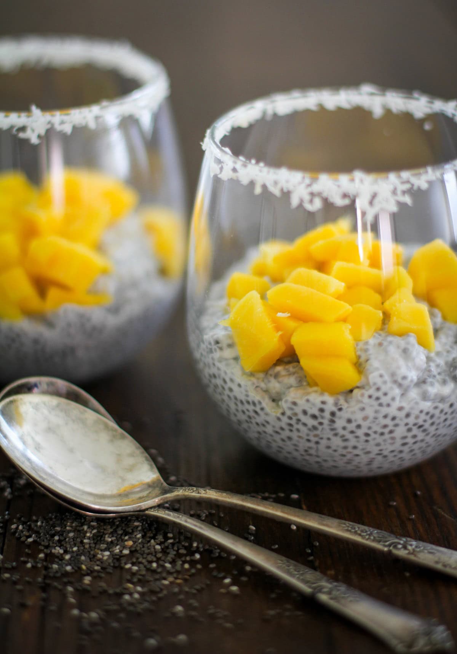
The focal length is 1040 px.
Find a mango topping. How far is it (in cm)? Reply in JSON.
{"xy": [336, 299], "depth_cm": 28.5}
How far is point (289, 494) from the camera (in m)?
0.31
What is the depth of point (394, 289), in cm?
29.2
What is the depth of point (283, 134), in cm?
34.5
